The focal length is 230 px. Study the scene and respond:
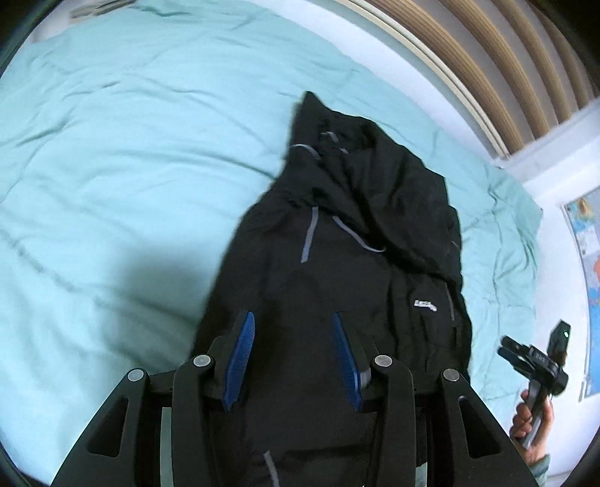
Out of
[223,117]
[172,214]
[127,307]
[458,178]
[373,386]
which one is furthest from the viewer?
[458,178]

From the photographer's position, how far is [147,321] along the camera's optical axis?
0.160m

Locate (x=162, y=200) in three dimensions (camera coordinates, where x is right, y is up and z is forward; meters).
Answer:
(-0.132, 0.053, 0.197)

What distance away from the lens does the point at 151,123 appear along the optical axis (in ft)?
0.709

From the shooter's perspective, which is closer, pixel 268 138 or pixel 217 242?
pixel 217 242

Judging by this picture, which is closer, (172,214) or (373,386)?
(373,386)

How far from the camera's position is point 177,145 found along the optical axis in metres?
0.227

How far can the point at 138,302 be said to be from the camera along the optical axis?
0.524 ft

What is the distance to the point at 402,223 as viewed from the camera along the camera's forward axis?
1.028 feet

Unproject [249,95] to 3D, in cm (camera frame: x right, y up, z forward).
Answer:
(-7.9, 26.6, 31.6)

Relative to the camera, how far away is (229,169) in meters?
0.254

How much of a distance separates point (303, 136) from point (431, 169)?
0.523 m

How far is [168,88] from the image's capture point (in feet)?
0.792

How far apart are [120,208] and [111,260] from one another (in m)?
0.053

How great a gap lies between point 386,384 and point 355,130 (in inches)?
15.56

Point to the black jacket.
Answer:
(338, 262)

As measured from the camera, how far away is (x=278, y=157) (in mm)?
315

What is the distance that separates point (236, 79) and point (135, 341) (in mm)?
411
